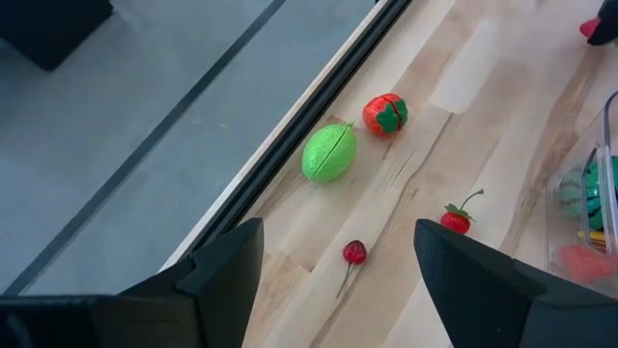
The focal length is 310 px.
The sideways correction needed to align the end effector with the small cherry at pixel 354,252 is 2.9 centimetres to the right.
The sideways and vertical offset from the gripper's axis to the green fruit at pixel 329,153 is 0.7 centimetres to the right and 2.8 centimetres down.
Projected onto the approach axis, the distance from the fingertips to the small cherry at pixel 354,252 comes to 15.1 centimetres.
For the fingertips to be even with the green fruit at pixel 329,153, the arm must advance 20.1 centimetres.
